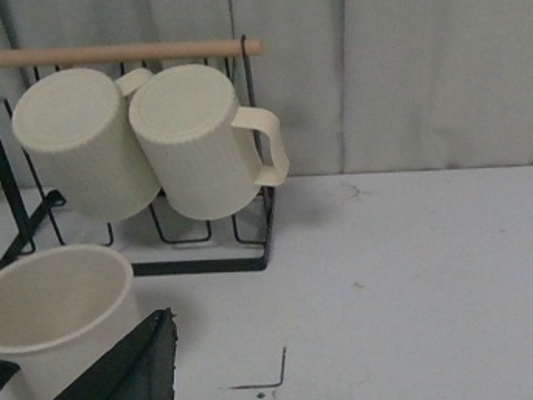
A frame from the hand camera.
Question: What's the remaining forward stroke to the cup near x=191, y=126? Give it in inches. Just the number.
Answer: 11.9

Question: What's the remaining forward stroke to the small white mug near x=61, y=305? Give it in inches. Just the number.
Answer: 9.3

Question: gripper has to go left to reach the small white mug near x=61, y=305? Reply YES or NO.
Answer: YES.

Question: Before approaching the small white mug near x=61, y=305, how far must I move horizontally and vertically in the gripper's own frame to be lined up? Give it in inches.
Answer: left 8.1, down 8.4

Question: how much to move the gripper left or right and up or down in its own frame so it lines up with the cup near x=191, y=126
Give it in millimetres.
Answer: left 118, down 112

